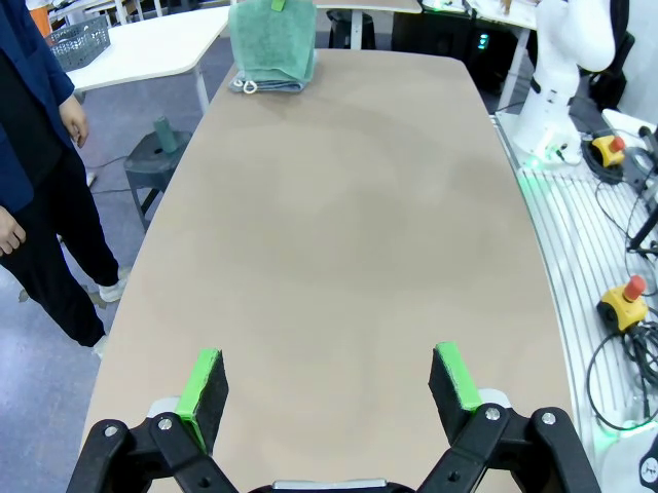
Of the basket at pixel (78, 43) and the stool at pixel (154, 154), the one sitting further away is the stool.
The estimated distance from the stool at pixel (154, 154) to the green towel at pixel (270, 38) is 931 mm.
The green towel at pixel (270, 38) has a depth from the camera of 642 mm.
Seen from the camera, of the spot at pixel (386, 26) and the spot at pixel (74, 78) the further one is the spot at pixel (386, 26).
Between the basket at pixel (78, 43) and the spot at pixel (558, 418), the distance is 1468 mm.
From the lens, the spot at pixel (183, 419) is about 94 mm away.
By my estimate, the spot at pixel (394, 359) is 416 mm from the camera.
